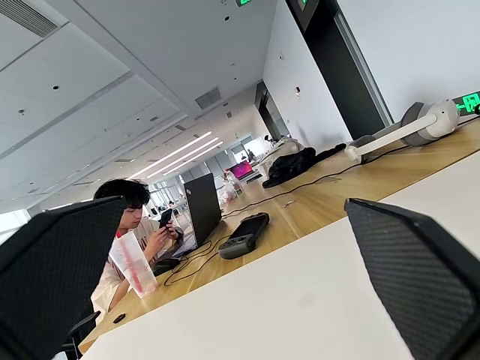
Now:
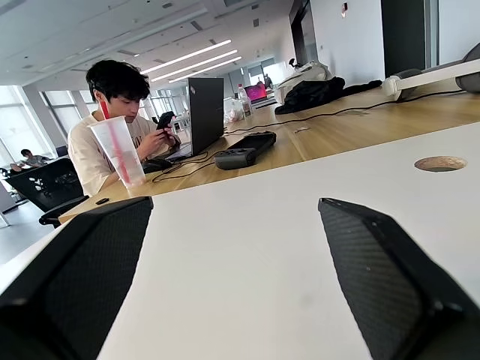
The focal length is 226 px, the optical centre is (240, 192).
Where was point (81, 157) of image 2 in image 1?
hidden
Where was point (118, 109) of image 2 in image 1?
[124, 219]
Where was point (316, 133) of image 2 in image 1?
[302, 206]
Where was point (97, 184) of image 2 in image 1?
[108, 296]
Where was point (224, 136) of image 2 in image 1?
[223, 219]
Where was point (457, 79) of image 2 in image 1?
[401, 139]
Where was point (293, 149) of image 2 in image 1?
[286, 225]
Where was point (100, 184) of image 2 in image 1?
[111, 295]
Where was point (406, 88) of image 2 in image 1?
[364, 153]
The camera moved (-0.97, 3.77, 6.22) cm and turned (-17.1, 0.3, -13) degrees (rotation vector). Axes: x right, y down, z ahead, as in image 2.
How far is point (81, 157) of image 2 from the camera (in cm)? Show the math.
Match in image 1: hidden, so can't triangulate
Depth ≈ 92.4 cm
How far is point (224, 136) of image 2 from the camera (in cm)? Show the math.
Match in image 1: (223, 219)
Lens distortion: small
Without the rotation = (223, 219) rotated by (17.1, -0.3, 13) degrees = (224, 147)
Parallax in y = 147 - 136 = 11 px
Pixels from centre = 147 - 192 = -45 px
Depth = (focal length · move down - pixels from centre · move ahead) / parallax = (226 · 3.77 - (-45) · 6.22) / 11 = (852.02 - (-279.9)) / 11 = 1131.92 / 11 = 102.9 cm
